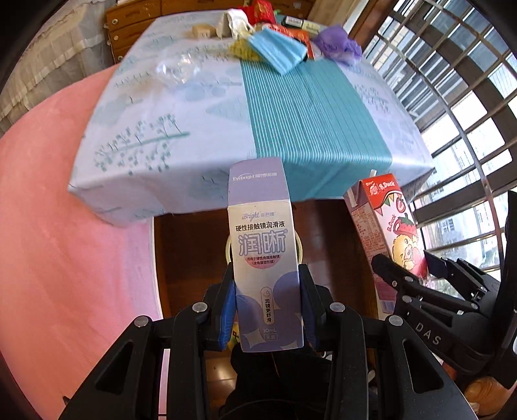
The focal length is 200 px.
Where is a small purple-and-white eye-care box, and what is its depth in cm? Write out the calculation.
Location: (265, 258)
Edge pixels: (232, 258), (297, 251)
Apparent size = √((297 - 232)² + (258 - 251)²) = 65 px
Actual size ≈ 3.4 cm
Depth = focal length × actual size / apparent size = 200 × 3.4 / 65 = 10.5 cm
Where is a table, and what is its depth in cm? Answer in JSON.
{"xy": [155, 136], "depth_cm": 19.3}
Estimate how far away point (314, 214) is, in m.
0.931
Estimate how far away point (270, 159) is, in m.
0.122
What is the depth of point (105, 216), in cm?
24.1
